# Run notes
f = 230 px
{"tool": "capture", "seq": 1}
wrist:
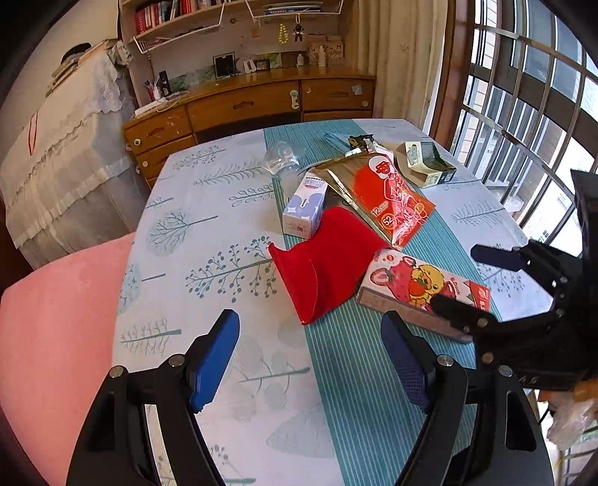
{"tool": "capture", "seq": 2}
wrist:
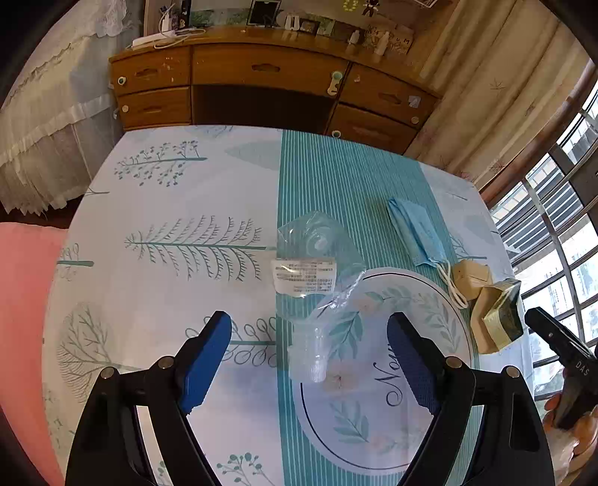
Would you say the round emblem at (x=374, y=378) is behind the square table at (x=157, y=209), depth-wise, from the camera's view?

No.

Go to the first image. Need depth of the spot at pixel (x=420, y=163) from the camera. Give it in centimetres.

35.2 cm.

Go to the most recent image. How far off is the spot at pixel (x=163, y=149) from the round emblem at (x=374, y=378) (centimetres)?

35.0 cm.

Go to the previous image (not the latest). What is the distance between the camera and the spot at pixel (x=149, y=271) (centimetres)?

26.4 cm.

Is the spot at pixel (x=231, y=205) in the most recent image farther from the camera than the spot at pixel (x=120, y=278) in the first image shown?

No.

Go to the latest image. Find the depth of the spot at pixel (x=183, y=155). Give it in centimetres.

23.6 cm.

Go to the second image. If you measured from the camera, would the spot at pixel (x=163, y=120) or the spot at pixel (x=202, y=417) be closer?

The spot at pixel (x=202, y=417).

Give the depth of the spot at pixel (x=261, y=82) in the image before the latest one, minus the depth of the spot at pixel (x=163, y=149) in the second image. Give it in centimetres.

51.2 cm.

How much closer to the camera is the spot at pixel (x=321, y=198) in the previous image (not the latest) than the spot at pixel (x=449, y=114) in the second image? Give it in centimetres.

27.3 cm.

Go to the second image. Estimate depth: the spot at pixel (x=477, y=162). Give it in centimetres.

49.0 cm.

